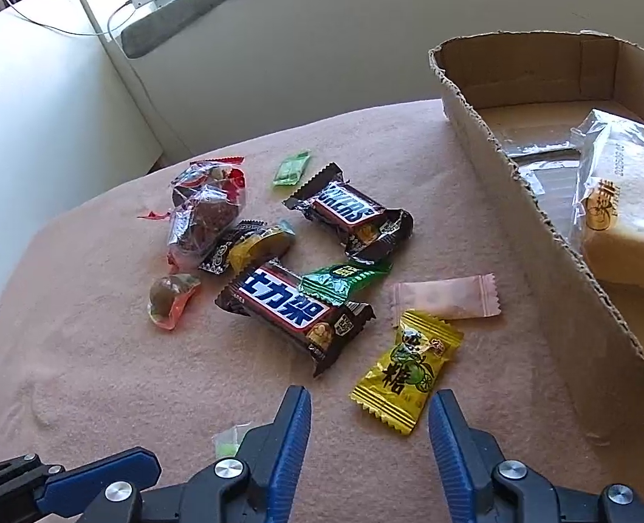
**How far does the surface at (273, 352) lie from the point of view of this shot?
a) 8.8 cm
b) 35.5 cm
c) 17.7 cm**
c

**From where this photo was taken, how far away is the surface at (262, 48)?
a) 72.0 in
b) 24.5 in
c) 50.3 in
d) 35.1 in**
b

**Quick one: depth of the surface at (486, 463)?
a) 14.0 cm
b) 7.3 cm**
b

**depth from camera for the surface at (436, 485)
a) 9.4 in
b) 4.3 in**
b

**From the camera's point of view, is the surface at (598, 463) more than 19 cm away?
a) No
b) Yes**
a

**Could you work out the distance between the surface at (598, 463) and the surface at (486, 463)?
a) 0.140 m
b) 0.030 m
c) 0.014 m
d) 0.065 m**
d

